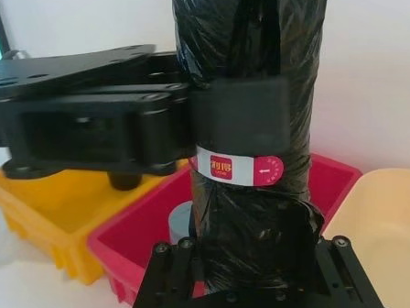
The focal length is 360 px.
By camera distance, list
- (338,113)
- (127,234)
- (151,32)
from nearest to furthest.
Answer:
(127,234) < (338,113) < (151,32)

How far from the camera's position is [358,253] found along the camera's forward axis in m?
0.382

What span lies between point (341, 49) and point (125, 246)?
1.036 ft

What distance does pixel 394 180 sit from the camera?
384mm

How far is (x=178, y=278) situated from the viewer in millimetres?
136

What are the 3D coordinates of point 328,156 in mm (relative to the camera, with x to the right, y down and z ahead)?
(165, 3, 470)

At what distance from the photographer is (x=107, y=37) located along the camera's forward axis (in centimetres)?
64.1

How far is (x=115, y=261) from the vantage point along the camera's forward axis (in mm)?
312

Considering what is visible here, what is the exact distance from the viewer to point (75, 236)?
34.0cm

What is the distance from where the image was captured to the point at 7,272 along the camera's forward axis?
0.402 metres

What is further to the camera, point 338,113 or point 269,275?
point 338,113

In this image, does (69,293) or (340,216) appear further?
(69,293)

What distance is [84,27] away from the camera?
0.672 m

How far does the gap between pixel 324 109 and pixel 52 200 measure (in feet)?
1.226

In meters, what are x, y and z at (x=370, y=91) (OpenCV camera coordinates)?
(0.190, -0.071, 0.399)

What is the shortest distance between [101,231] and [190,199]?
0.122 meters

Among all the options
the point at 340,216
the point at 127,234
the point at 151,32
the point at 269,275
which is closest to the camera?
the point at 269,275

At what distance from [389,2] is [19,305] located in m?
0.473

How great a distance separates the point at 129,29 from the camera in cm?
59.8

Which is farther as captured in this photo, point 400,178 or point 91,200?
point 91,200

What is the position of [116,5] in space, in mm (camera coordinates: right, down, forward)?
(-145, -246, 592)

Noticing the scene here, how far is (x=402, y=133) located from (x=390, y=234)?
11.7 centimetres

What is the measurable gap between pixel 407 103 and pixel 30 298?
0.440 m
